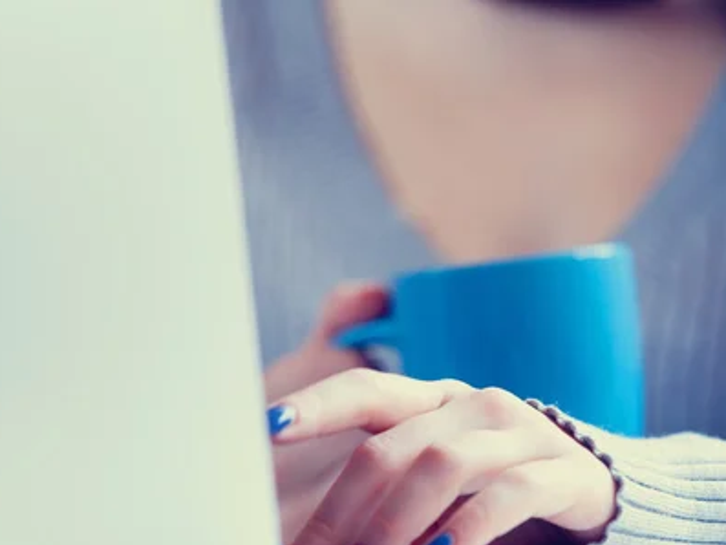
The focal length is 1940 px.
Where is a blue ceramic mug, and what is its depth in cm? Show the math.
Position in the image: (527, 331)
Edges: (344, 331), (640, 346)
Size in the image = √((640 − 344)² + (346 − 331)²) = 296 px
True size ≈ 11.0 cm
Depth = focal length × true size ÷ size in the image = 1940 × 11.0 ÷ 296 = 72.1 cm
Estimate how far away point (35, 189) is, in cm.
47.0
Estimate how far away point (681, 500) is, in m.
0.63
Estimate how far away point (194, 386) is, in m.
0.46
